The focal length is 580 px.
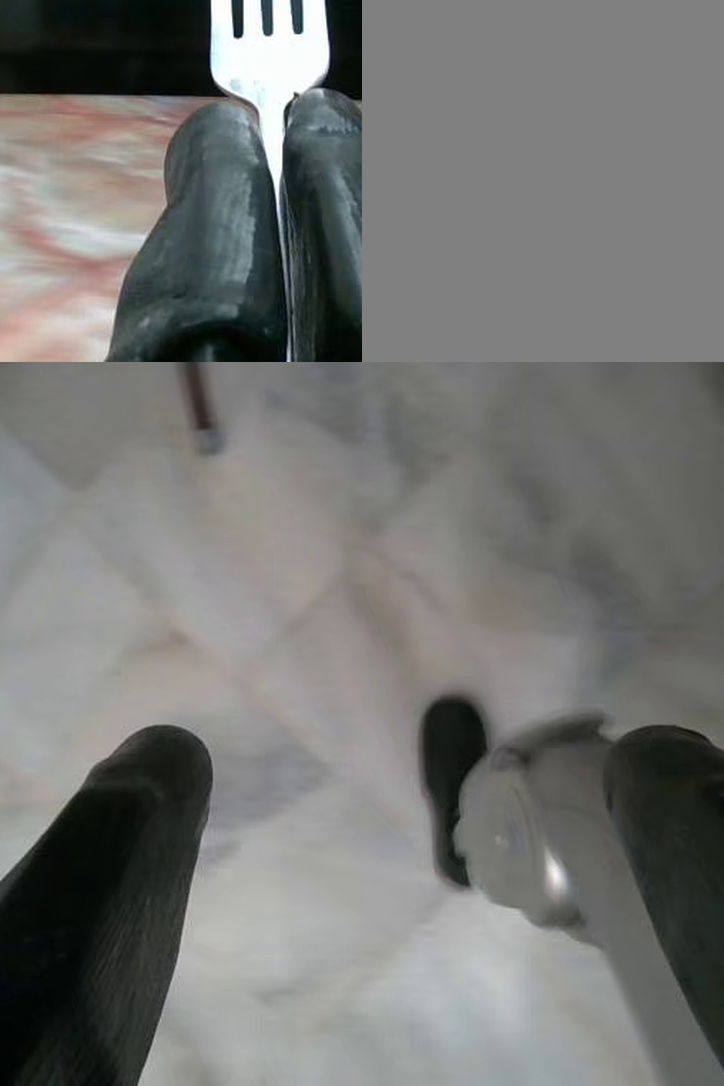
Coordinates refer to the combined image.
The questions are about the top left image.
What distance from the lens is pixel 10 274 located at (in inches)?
15.12

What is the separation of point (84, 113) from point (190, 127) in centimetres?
78.7

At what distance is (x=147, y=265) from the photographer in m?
0.071

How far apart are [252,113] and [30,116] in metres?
0.790

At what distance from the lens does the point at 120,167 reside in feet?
1.931

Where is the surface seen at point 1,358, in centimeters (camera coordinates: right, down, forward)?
(-9.1, 9.1, 30.2)

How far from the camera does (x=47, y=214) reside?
0.470 m

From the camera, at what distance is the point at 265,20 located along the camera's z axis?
11.4 cm

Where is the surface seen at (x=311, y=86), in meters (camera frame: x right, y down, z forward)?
(0.025, -0.018, 0.106)

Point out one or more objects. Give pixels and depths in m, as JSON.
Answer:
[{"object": "fork", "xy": [272, 66], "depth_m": 0.110}]

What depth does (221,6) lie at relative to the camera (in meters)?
0.117

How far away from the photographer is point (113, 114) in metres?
0.850

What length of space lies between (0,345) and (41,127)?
0.529 m

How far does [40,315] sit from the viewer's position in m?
0.338
